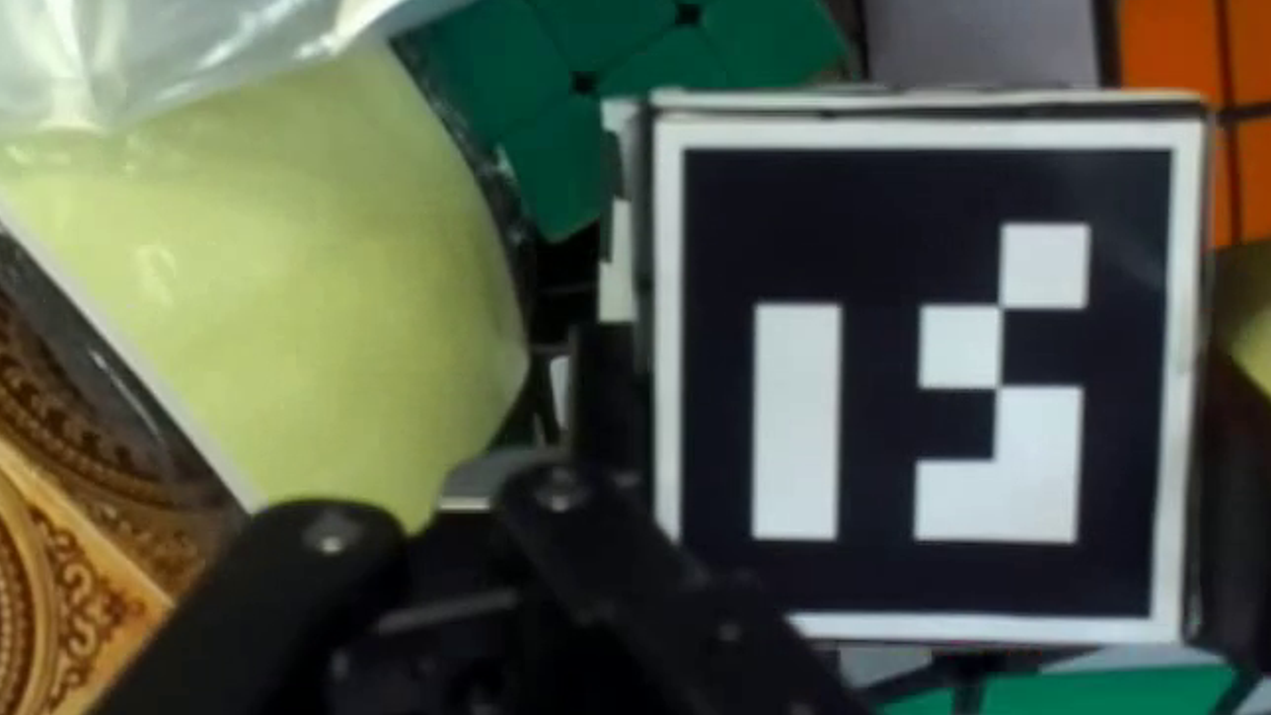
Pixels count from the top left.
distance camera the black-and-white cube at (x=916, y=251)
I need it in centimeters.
14.2 centimeters
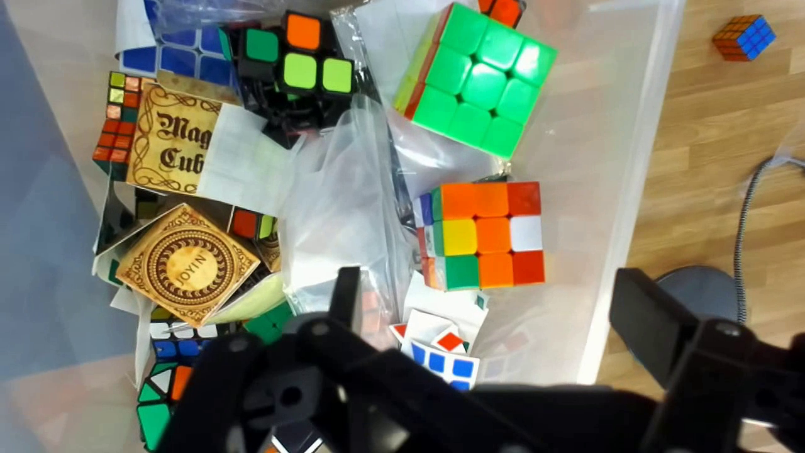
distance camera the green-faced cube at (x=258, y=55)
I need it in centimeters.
21.7 centimeters
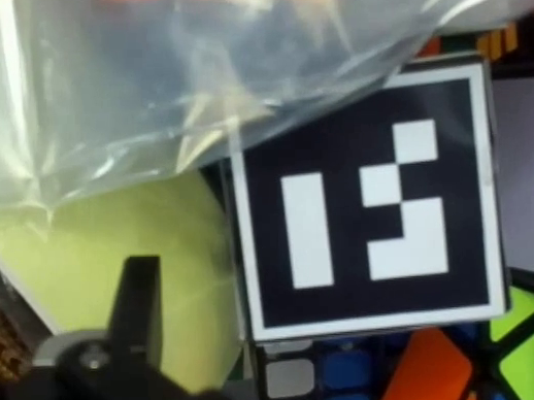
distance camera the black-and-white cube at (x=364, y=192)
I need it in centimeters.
16.0 centimeters
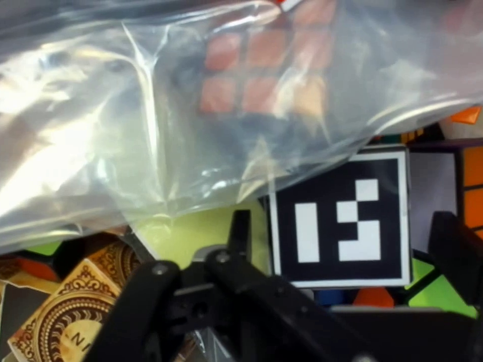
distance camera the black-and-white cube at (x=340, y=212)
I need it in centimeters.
14.7 centimeters
